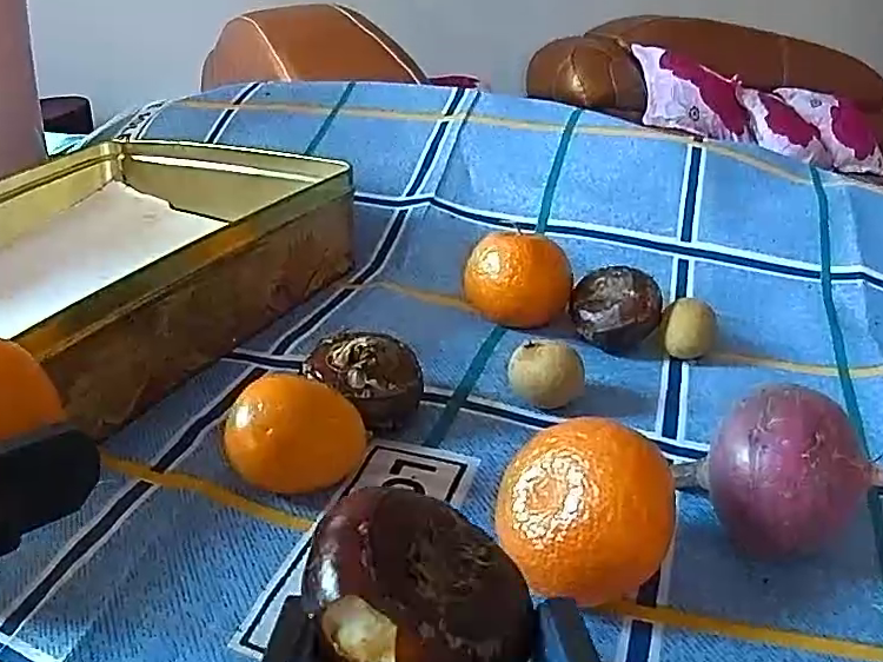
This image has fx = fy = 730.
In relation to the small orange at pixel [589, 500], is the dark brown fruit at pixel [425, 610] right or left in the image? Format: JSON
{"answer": "left"}
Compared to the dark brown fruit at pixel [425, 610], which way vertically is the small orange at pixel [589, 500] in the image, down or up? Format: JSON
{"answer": "up"}
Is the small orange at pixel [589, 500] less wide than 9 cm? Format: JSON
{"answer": true}
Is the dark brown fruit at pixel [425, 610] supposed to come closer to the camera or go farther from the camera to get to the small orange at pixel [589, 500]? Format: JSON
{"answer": "farther"}
